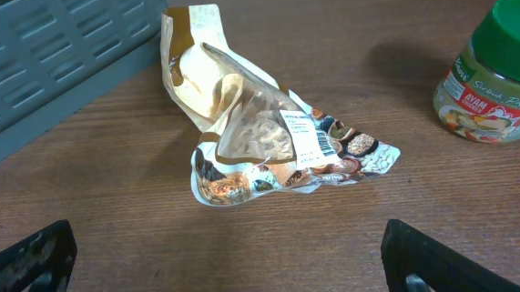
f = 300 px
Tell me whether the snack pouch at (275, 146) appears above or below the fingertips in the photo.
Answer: Above
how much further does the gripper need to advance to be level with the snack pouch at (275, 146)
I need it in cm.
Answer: Around 8.2 cm
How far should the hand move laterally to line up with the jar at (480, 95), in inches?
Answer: Right: 6.4 in
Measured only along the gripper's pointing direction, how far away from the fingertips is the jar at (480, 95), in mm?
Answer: Around 113 mm
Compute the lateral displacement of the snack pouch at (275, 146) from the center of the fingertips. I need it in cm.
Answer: Right: 2.5 cm
